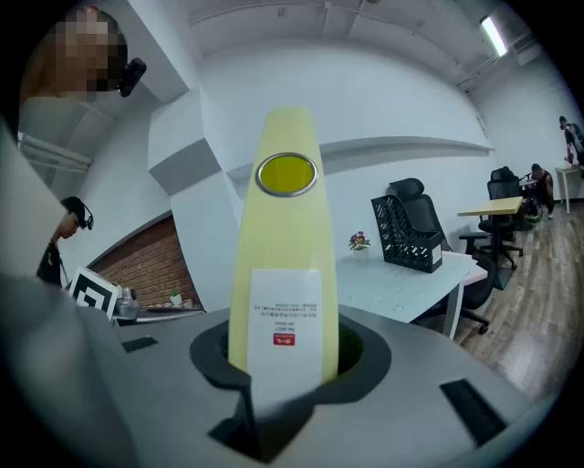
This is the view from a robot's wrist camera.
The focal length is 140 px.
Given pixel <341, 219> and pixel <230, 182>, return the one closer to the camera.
pixel <230, 182>
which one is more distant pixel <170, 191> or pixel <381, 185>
pixel <381, 185>
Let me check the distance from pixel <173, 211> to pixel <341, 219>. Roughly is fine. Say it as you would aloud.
one hundred ten centimetres
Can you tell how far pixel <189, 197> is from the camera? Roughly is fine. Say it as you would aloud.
seventy centimetres
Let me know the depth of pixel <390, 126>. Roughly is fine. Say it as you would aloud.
seventy-six centimetres
